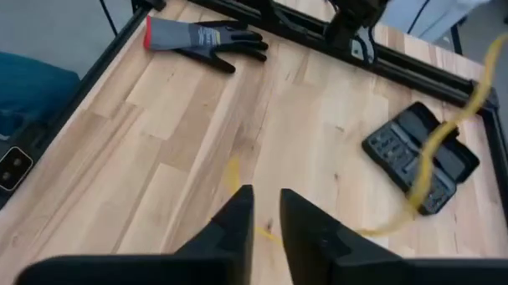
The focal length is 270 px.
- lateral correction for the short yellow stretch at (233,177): Left.
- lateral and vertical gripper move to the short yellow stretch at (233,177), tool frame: Left by 0.024 m and down by 0.117 m.
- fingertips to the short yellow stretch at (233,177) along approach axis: 0.258 m.
